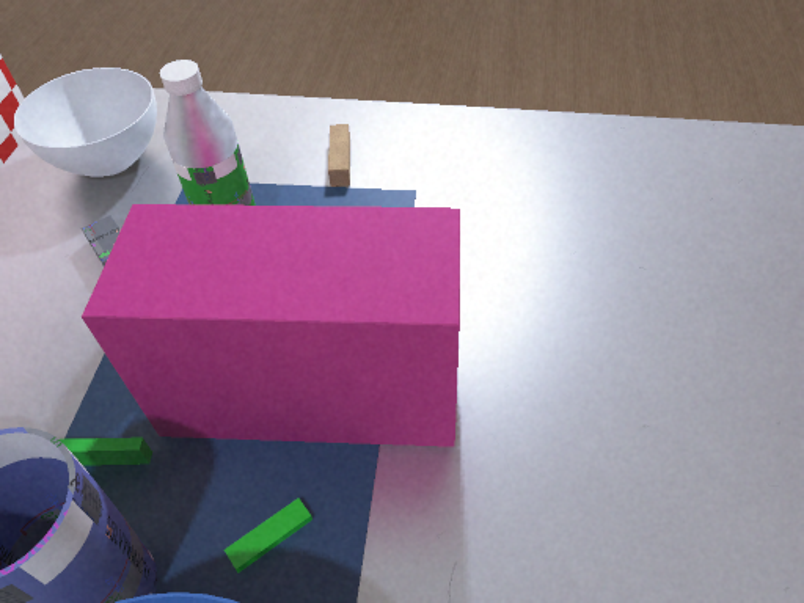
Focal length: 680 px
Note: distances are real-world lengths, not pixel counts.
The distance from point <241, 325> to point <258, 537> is 16.2 centimeters.
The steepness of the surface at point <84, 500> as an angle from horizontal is 89°.
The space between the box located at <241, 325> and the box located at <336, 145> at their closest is 19.8 centimeters.
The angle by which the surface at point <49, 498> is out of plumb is 2°.
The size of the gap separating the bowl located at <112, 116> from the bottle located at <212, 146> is 10.5 centimeters.
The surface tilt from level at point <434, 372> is 90°.
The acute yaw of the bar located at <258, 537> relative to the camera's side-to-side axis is 37°.
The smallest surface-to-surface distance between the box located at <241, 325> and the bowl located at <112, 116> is 21.7 centimeters.
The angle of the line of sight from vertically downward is 40°.
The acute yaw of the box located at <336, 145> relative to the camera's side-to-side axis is 87°.
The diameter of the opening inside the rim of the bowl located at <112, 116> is 13.9 centimeters.
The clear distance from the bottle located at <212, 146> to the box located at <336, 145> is 8.7 centimeters.
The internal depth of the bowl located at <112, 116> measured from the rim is 7.0 centimeters.
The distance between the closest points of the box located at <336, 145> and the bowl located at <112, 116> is 18.5 centimeters.
